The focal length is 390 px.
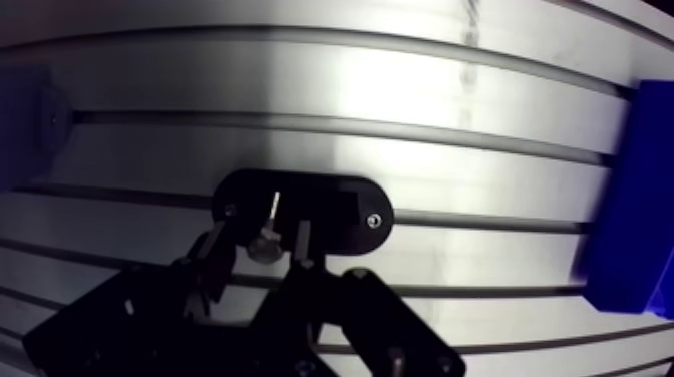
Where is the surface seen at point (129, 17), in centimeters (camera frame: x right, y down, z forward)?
(-12.3, -11.0, 19.0)

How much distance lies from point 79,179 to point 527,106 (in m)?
0.29

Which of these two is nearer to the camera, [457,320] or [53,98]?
[53,98]

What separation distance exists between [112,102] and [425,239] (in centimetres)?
21.2

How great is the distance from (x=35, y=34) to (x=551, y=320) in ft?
1.42

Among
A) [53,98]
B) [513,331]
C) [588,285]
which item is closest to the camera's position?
[53,98]

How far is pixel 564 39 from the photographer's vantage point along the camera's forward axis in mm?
195

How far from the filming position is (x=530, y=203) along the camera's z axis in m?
0.22

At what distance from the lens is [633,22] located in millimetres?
192

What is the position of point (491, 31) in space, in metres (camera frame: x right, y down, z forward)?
(0.093, -0.098, 0.195)

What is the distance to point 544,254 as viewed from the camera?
235 millimetres

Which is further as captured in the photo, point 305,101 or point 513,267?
point 513,267

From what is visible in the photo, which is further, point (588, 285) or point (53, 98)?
point (588, 285)

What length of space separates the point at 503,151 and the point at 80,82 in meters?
0.27

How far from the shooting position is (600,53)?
0.20m

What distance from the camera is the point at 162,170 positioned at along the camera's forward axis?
0.22 metres

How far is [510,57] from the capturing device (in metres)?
0.20

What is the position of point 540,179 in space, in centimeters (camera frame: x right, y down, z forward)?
(13.2, -1.2, 22.1)

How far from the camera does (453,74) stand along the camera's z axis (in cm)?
20.3

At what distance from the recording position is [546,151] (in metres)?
0.22

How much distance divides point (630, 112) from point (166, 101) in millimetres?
307

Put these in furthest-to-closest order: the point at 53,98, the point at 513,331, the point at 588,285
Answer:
the point at 513,331 > the point at 588,285 > the point at 53,98

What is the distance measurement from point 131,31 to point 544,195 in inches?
11.06
